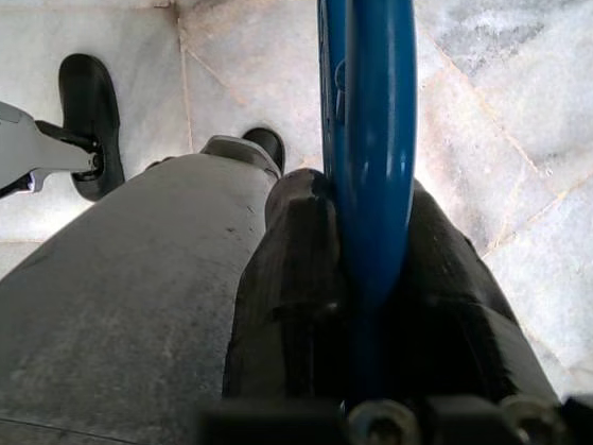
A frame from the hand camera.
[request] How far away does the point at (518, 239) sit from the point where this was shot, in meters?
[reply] 0.643 m
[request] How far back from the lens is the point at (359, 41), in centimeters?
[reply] 6.2 cm
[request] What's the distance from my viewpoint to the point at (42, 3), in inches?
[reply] 21.9 in
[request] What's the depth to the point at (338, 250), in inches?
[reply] 2.6 in
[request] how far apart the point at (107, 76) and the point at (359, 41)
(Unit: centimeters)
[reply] 60.0 cm
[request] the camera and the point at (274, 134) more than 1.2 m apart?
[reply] No
